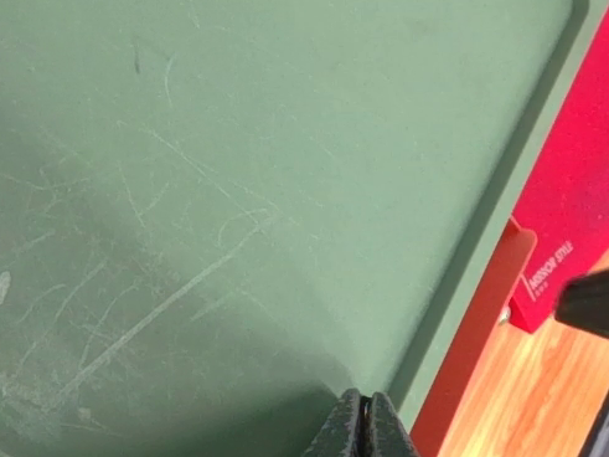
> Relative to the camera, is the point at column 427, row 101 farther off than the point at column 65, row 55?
yep
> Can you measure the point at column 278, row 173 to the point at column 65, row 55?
Roughly 3.9 cm in a straight line.
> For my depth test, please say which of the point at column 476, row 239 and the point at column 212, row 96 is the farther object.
The point at column 476, row 239 is further away.
